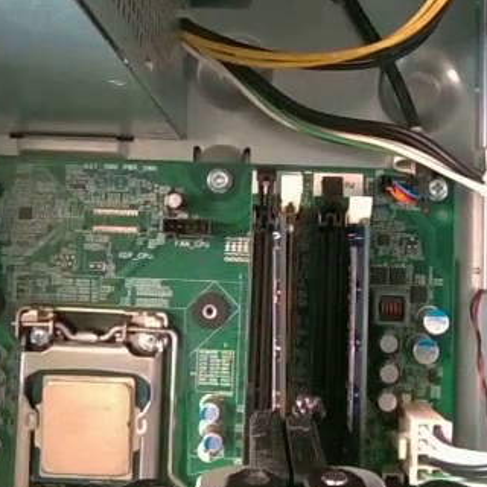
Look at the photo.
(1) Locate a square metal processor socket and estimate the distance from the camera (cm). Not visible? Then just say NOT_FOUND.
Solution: (89, 413), 19 centimeters
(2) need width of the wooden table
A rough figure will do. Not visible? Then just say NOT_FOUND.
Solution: NOT_FOUND
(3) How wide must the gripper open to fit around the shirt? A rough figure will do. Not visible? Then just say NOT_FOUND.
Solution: NOT_FOUND
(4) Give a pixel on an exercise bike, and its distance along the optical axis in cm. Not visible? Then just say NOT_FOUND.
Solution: NOT_FOUND
